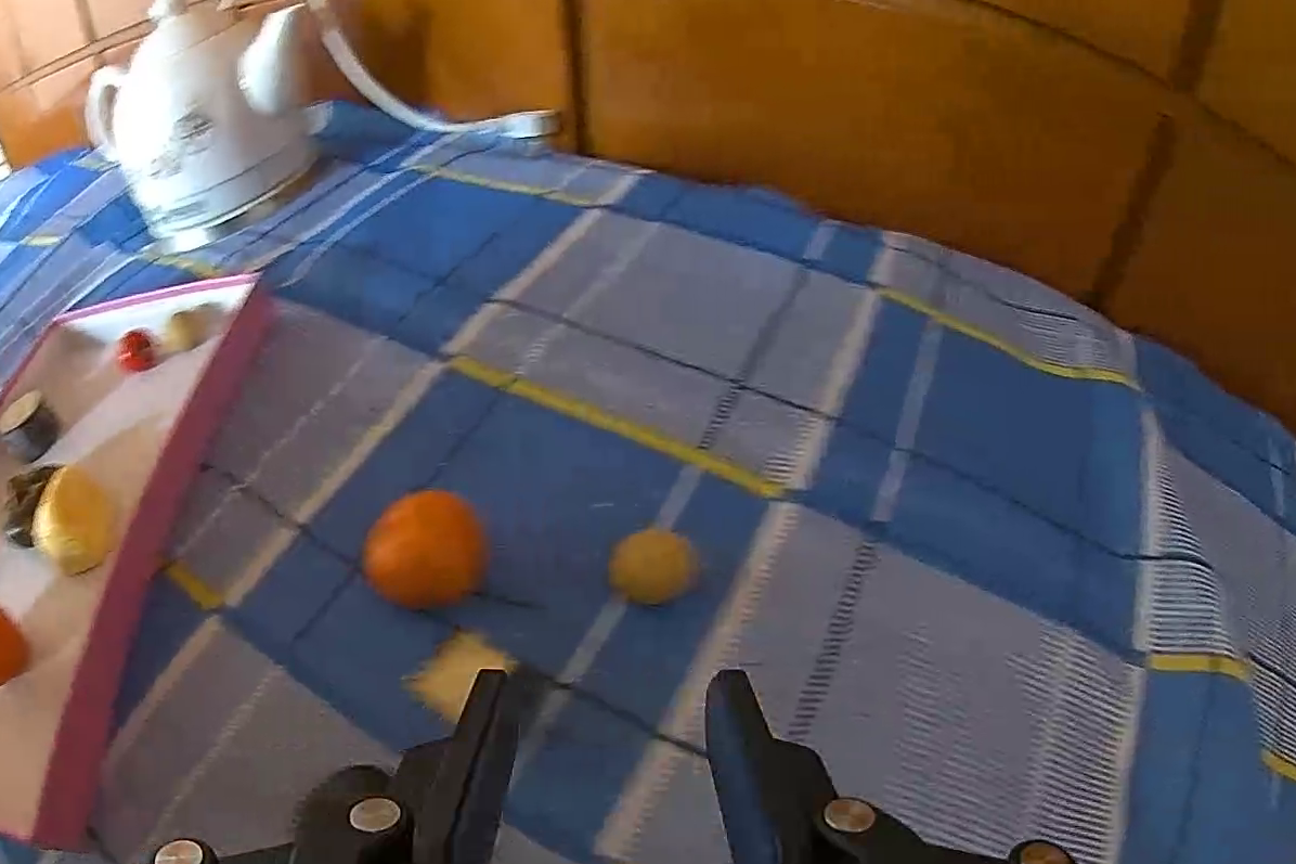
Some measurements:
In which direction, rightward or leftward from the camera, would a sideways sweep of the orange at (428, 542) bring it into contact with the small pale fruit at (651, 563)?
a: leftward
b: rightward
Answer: b
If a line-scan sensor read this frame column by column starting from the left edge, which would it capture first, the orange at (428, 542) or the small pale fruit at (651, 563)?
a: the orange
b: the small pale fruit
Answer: a
